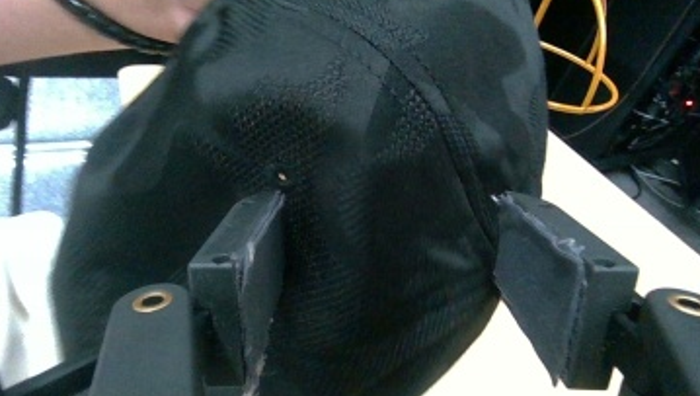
Could you estimate how far the crown seen at (344,166) is from the camera? Answer in mm. Leave out the unit.
Answer: 110
Could you estimate how far the surface at (543,316) is from the camera? Answer in mm. Leave out the unit.
Answer: 81
Could you estimate how far the surface at (2,307) is from the camera? Answer in mm. Leave out the unit.
Answer: 296
Could you estimate how far the surface at (133,264) is from the camera? Answer in mm. Leave out the unit.
Answer: 129
Could you estimate how far the surface at (681,176) is from the camera? Answer in mm. Leave out the unit.
Answer: 1767
Could you estimate how far the surface at (578,315) is from the camera? Answer in mm. Leave out the unit.
Answer: 71
How far does the camera sit from the surface at (88,118)? Answer in mm. Leave out the unit.
Answer: 1303
distance from the surface at (2,307) to the crown seen at (344,166)? Answer in mm. Leave out the unit.
Answer: 319
